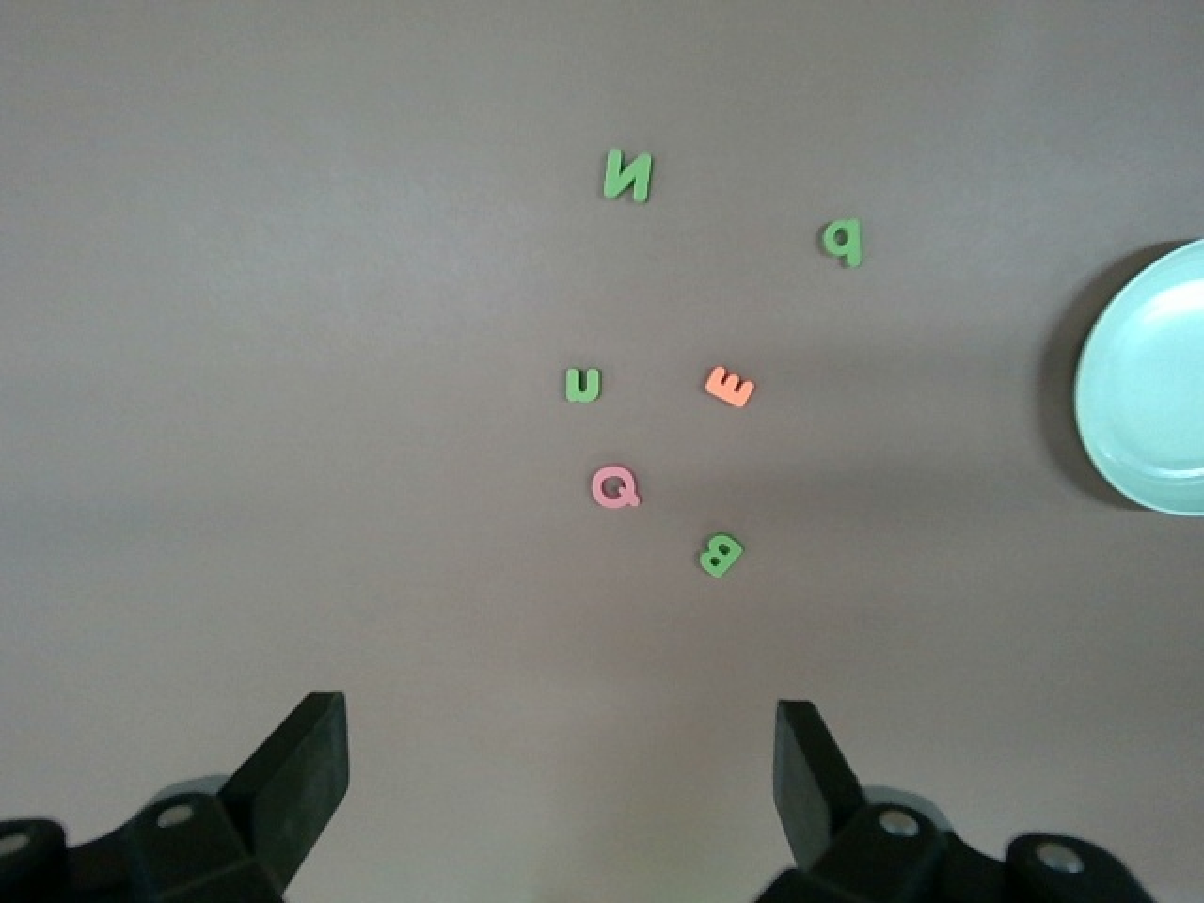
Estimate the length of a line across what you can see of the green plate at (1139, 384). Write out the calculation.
Real size ≈ 16.3 cm
Edges: (1139, 275), (1139, 503)
Apparent size = 503 − 275 = 228 px
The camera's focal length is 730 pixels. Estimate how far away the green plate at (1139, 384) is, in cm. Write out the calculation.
Distance = focal length × real size / apparent size = 730 × 16.3 / 228 = 52.2 cm
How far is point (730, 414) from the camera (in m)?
0.540
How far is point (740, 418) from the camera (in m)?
0.540
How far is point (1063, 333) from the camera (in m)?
0.523
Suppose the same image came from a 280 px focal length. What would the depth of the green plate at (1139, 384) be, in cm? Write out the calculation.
Distance = focal length × real size / apparent size = 280 × 16.3 / 228 = 20.0 cm
